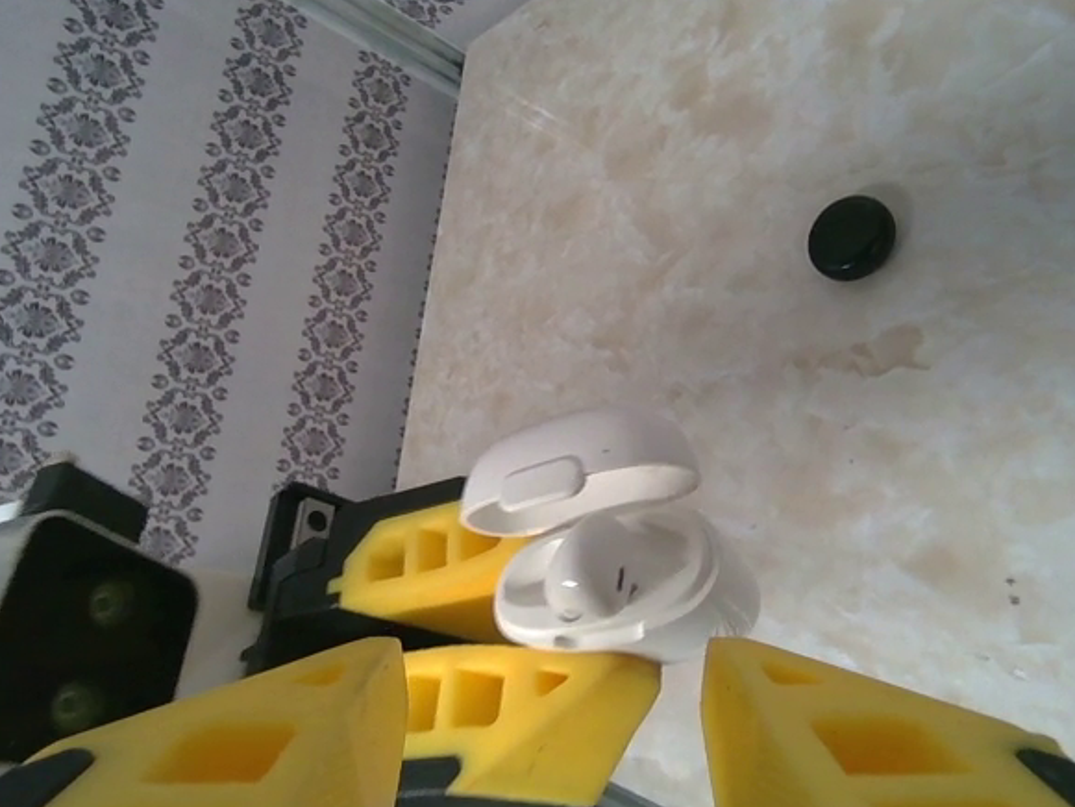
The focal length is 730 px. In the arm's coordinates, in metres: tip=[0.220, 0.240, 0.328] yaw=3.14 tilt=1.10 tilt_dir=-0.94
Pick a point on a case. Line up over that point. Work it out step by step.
Case: pixel (726, 595)
Spot straight below the gripper: right of the image
Gap right in the image ≈ -0.003 m
Gap up in the image ≈ 0.012 m
Image right, in the arm's axes = (cos(yaw), sin(yaw)) = (cos(3.14), sin(3.14)) = (-1.000, 0.002)
Image up, in the arm's axes = (-sin(yaw), cos(yaw)) = (-0.002, -1.000)
Move = gap right × image right + gap up × image up = -0.003 × (-1.000, 0.002) + 0.012 × (-0.002, -1.000) = (0.003, -0.012) m
New position = tip + move = (0.220, 0.240) + (0.003, -0.012) = (0.223, 0.228) m
Length of the move = √(0.003² + (-0.012)²) = 0.012 m
Already lined up (within 0.02 m)? 0.012 < 0.02, so yes
